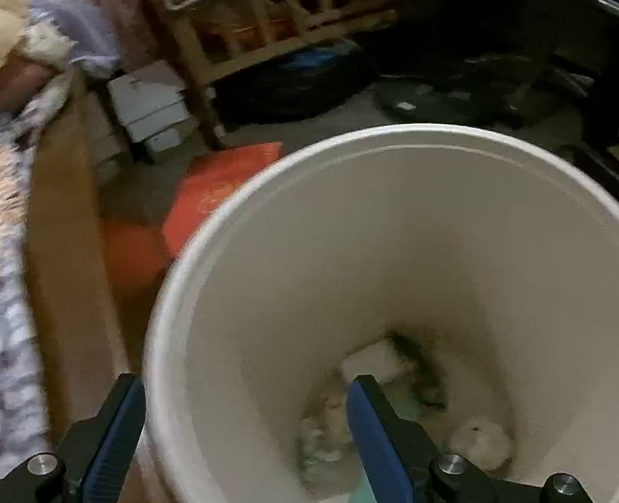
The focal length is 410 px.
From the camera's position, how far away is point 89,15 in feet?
1.960

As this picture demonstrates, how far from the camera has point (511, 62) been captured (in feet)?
3.302

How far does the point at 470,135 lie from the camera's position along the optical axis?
0.241m

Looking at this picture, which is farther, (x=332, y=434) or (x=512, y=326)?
(x=332, y=434)

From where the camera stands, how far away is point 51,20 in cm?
47.3

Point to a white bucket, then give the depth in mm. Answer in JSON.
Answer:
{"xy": [435, 133], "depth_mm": 248}

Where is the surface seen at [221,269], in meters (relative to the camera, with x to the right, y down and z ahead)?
(-0.050, 0.010, 0.228)

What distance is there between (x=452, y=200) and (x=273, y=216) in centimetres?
12.7

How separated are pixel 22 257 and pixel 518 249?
0.358 metres

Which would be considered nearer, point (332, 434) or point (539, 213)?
point (539, 213)

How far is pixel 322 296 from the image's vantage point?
1.051 feet

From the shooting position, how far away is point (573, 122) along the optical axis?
3.067ft

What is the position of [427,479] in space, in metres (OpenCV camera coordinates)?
(0.026, 0.045, 0.071)

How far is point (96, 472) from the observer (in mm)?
65

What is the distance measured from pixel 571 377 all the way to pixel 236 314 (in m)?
0.236

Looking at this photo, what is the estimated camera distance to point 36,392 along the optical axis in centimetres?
16.0

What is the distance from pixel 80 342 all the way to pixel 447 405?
12.73 inches

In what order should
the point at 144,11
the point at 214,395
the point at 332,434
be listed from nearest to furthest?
the point at 214,395
the point at 332,434
the point at 144,11

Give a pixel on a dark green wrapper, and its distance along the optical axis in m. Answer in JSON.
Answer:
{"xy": [416, 354], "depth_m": 0.392}
